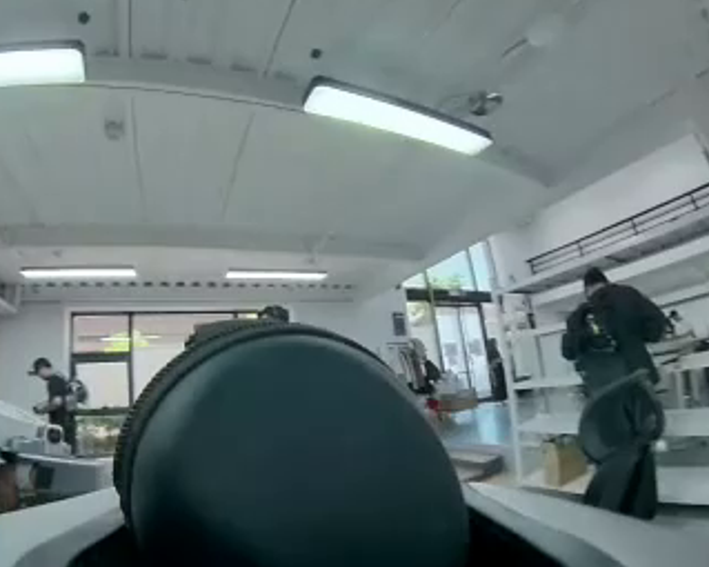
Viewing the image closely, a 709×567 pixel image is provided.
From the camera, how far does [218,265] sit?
14.097 feet

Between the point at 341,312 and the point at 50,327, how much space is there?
15.640 ft

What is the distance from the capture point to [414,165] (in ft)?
9.182

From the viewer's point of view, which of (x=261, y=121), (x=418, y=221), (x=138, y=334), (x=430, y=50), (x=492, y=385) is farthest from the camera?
(x=492, y=385)

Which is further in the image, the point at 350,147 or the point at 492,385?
the point at 492,385

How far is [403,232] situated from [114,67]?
131.64 inches

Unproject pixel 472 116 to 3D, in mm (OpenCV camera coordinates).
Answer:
(848, -1186, 2270)

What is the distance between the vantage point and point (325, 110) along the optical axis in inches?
62.76

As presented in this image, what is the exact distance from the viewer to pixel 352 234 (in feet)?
13.098

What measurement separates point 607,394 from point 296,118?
2.168m

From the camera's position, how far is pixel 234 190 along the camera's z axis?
8.925ft

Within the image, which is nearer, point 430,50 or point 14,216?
point 430,50

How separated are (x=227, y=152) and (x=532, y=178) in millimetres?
2544

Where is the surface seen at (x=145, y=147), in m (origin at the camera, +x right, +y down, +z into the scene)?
(-1.408, -0.973, 1.995)

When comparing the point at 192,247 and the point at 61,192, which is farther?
the point at 192,247

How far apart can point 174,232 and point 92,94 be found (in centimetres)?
175.8

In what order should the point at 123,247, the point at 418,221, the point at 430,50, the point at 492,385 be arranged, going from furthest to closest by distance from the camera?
the point at 492,385
the point at 418,221
the point at 123,247
the point at 430,50

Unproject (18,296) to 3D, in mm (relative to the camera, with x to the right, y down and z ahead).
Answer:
(-4670, 70, 3371)

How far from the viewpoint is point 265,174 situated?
261.3cm

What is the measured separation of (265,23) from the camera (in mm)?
1405

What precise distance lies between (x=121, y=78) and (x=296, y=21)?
2.935 feet

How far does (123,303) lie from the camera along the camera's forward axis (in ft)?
14.263

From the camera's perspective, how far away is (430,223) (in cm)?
395.9
